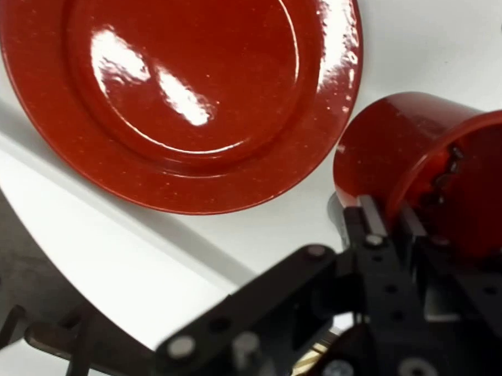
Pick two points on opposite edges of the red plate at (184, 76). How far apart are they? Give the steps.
True size ~ 25.4 cm
Edge pixels: (18, 96), (355, 96)
Size in pixels = 355 - 18 = 337 px
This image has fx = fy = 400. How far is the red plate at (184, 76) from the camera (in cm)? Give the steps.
Depth = focal length * true size / size in pixels = 400 * 25.4 / 337 = 30.1 cm
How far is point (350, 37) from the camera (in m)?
0.302
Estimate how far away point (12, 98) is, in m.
0.323
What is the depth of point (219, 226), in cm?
38.6
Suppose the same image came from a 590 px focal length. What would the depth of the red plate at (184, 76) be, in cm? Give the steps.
Depth = focal length * true size / size in pixels = 590 * 25.4 / 337 = 44.5 cm
